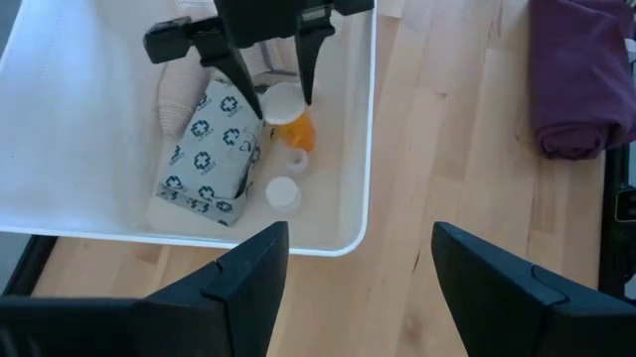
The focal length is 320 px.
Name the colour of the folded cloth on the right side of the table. The folded cloth is dark purple.
Out of the spot at (539, 282) and the spot at (158, 161), which is closer in? The spot at (539, 282)
nearer the camera? the orange pill bottle at (301, 133) or the beige roll at (179, 96) The orange pill bottle
how far away is the beige roll at (179, 96) from the orange pill bottle at (301, 133)
I need it in centimeters. Round it. Approximately 20 centimeters
what is distance of the patterned packet at (213, 149) to the camera
I need it in centimeters. Round it. Approximately 43 centimeters
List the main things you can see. There is a white bin, a patterned packet, a beige roll, an orange bottle with a white cap, other small white items, a purple cloth, a wooden table and black grippers.
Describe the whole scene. A white bin sits on a light wooden table, holding a patterned packet, a beige roll and a few small containers. A black gripper reaches into the bin over an orange bottle with a white cap. A folded purple cloth lies at the right, and the dark fingers of another gripper show along the bottom.
